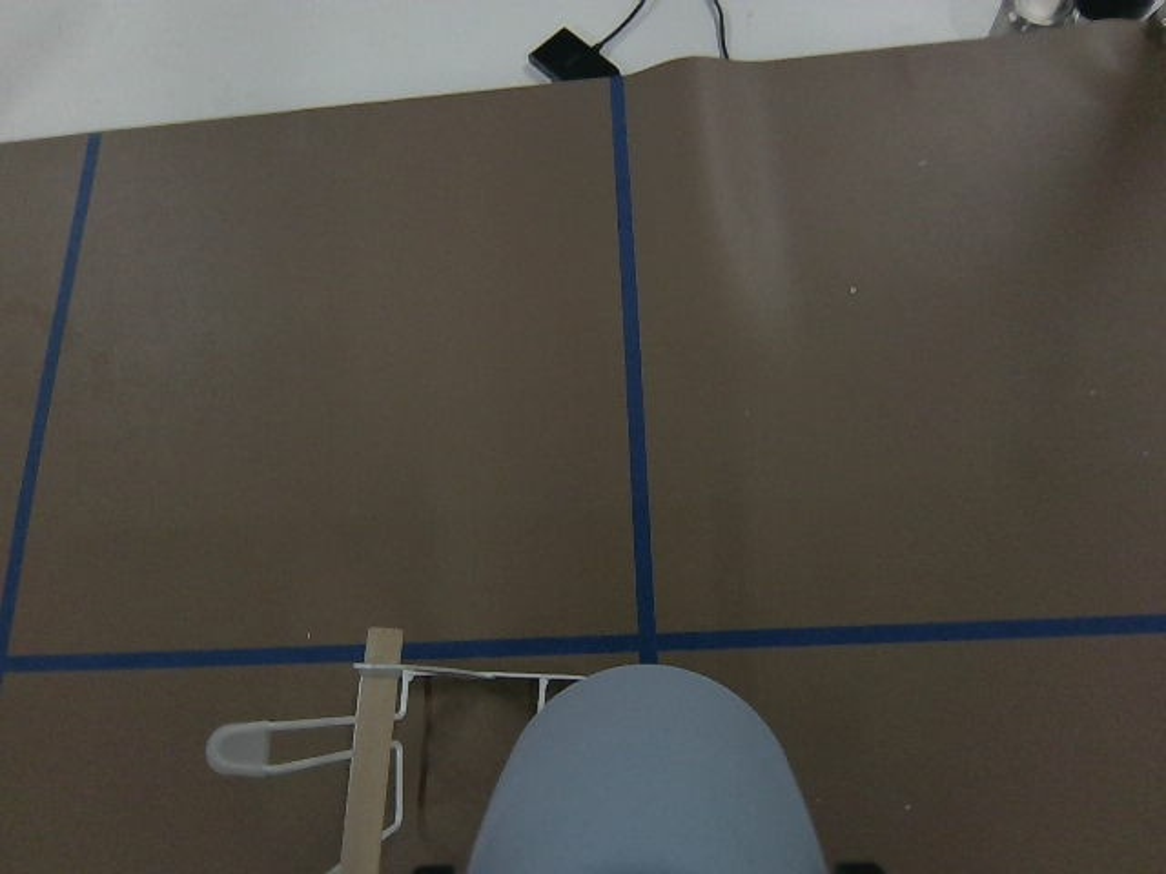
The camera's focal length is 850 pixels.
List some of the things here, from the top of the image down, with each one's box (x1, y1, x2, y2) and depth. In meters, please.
1. wooden stick: [341, 628, 403, 874], 0.318 m
2. white wire rack: [206, 663, 583, 841], 0.334 m

